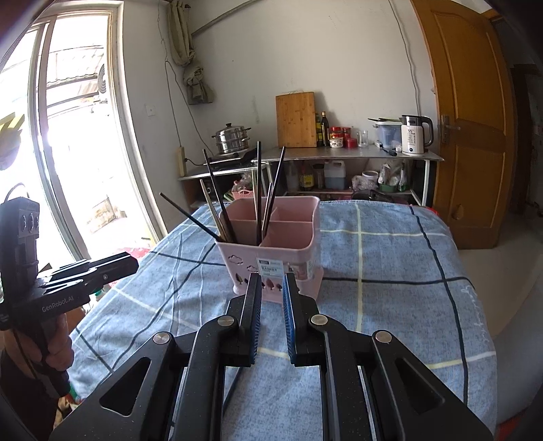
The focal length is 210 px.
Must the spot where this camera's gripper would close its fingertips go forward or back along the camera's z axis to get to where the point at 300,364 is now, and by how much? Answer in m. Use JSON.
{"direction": "back", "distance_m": 0.062}

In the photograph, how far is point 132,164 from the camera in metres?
1.191

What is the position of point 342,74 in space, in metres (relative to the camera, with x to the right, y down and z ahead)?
(0.538, -1.142, 1.172)

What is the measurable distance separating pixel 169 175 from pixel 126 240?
62.07 inches

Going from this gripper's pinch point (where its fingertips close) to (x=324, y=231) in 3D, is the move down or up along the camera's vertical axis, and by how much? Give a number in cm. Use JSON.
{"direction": "up", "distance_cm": 2.9}

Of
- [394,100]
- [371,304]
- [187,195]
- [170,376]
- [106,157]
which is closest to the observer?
[170,376]

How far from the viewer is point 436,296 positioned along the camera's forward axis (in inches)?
9.55

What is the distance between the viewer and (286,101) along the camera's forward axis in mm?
1400

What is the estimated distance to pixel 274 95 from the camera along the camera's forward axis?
4.695 ft

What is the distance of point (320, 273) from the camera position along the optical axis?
349 mm

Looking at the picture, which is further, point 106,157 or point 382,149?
point 106,157

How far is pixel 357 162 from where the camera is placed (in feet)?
4.814

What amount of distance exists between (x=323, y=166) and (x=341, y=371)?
5.174 ft

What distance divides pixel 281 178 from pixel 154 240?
111.4cm

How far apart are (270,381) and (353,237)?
337 mm

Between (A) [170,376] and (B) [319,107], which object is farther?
(B) [319,107]

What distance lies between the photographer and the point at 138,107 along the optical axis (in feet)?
3.488

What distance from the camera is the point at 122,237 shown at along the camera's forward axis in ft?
8.061

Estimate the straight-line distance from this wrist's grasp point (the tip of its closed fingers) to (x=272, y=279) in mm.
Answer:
180

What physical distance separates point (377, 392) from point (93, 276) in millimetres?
206

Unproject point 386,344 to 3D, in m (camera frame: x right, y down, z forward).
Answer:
(0.043, 0.043, 0.060)

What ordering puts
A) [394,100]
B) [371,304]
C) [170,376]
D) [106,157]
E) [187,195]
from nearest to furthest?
[170,376], [371,304], [394,100], [187,195], [106,157]

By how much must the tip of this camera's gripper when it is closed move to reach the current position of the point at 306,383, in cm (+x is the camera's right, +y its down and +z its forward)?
(4.3, 14.8, 6.5)

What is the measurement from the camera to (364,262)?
35.6cm

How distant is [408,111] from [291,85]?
924 mm

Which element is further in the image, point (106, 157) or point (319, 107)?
point (106, 157)

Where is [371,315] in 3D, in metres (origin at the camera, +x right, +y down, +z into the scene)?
(0.146, 0.127, 0.258)
